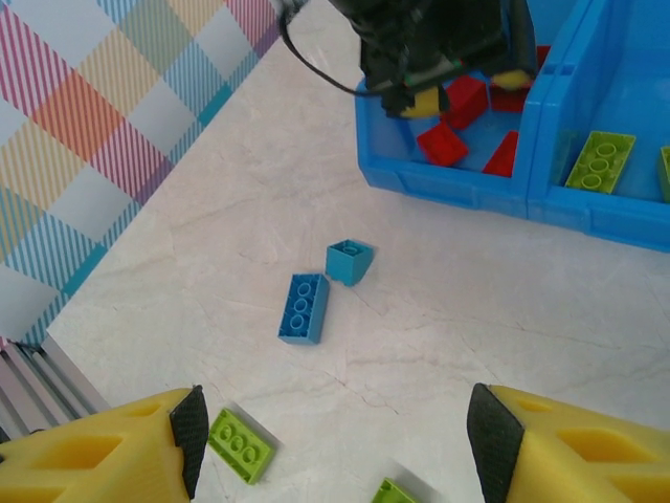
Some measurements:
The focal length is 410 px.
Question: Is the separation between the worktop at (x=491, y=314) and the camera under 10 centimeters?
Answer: No

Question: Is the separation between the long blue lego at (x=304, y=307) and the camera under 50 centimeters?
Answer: Yes

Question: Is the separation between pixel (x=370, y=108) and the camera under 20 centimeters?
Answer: No

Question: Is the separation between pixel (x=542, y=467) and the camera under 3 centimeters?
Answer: No

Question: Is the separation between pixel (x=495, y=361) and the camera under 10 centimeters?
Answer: No

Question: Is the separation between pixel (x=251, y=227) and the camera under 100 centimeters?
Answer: Yes

